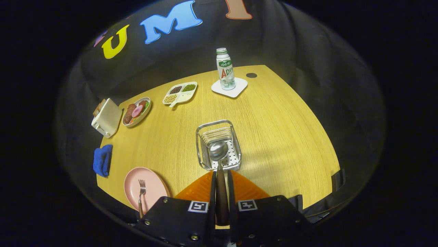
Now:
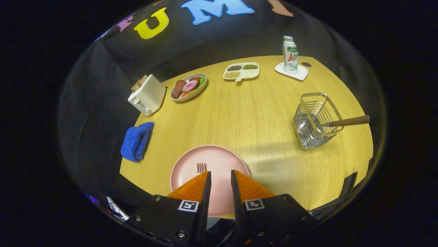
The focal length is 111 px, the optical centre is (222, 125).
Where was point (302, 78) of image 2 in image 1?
[236, 95]
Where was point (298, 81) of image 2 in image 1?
[231, 99]
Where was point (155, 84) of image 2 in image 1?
[111, 108]
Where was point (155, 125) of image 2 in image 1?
[114, 147]
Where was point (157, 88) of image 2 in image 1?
[114, 112]
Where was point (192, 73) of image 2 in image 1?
[142, 96]
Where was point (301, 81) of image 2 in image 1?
[234, 99]
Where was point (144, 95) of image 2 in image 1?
[102, 120]
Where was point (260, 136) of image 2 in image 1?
[179, 161]
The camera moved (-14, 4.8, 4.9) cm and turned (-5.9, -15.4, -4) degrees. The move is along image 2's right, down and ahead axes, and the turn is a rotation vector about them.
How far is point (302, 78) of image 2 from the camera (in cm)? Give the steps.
In image 1: (236, 95)
Lens distortion: too large to triangulate
Estimated depth ≈ 29.8 cm
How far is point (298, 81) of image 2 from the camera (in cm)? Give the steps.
In image 1: (231, 99)
Lens distortion: too large to triangulate
Estimated depth ≈ 30.7 cm
